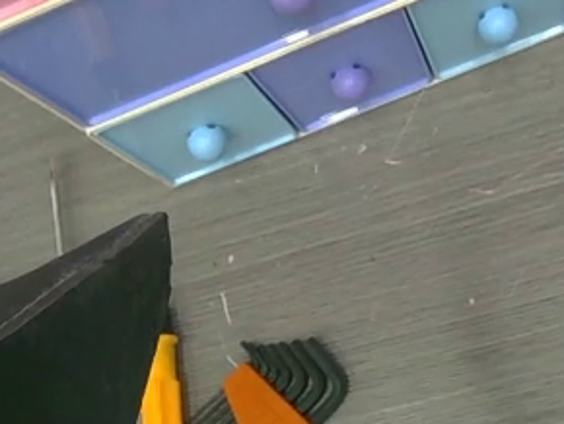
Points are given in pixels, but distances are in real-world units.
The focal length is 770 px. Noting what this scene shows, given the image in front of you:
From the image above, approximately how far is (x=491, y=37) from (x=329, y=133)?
99 mm

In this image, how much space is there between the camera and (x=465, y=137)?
0.37m

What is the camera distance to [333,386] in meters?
0.35

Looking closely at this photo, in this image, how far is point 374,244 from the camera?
36.9 cm

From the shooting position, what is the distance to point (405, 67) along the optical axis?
0.36 metres

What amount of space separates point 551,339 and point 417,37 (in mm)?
148

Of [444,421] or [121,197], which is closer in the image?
[444,421]

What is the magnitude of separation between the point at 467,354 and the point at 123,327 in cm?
23.8

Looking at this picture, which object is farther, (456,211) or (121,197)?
(121,197)

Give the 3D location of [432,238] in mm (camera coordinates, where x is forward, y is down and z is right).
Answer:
(360, 12, 72)

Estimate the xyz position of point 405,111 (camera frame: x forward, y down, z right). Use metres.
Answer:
(0.382, -0.051, 0.063)

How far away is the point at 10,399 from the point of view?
97 millimetres

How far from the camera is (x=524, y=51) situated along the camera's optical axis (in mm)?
368

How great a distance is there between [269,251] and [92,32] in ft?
0.48

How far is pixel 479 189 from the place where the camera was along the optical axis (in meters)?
0.36

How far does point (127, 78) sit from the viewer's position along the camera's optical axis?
0.32 metres

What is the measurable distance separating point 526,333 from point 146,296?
0.767 feet

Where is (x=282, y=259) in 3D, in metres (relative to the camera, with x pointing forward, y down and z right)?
(0.385, 0.023, 0.002)

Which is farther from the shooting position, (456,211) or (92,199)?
(92,199)

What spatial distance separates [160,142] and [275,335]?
0.11 metres

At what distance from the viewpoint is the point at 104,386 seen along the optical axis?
125 mm
